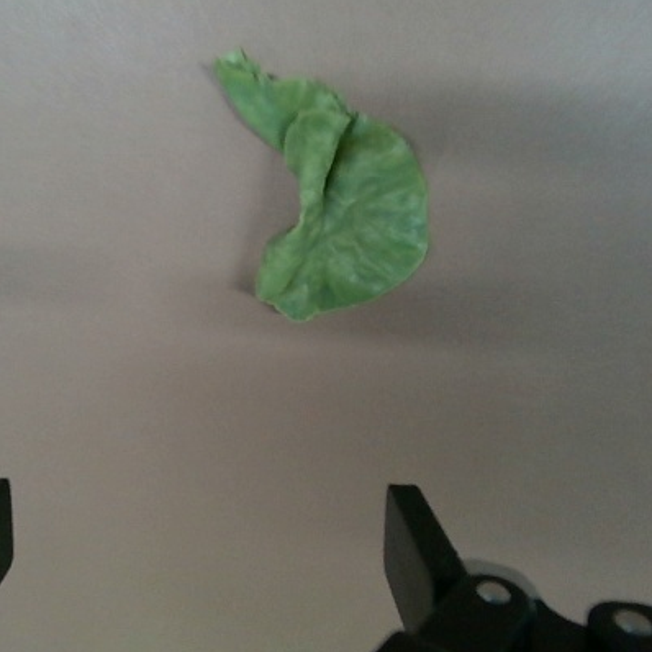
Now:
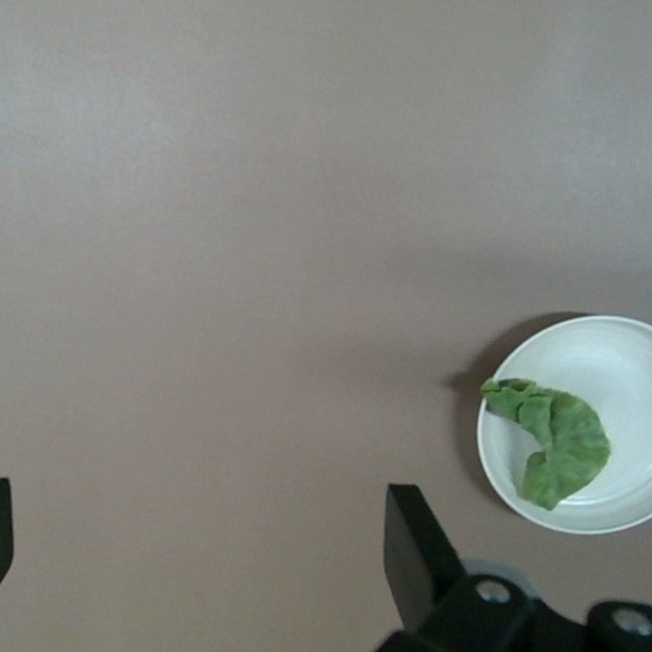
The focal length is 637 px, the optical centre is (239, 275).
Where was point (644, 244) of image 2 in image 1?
out of view
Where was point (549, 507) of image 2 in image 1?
out of view
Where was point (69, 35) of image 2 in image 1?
out of view
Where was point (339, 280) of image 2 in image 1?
[517, 196]
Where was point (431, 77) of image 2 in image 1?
out of view
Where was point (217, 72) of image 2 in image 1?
out of view
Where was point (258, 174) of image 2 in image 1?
[382, 1]
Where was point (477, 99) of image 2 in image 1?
out of view
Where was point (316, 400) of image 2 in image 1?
[461, 388]
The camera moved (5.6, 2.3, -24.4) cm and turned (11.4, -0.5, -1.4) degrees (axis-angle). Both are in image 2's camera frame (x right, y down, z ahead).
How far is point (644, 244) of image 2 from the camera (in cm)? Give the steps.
In image 1: out of view, so can't triangulate
Depth ≈ 54.6 cm
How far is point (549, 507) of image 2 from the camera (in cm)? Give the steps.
In image 1: out of view, so can't triangulate
Depth ≈ 56.4 cm
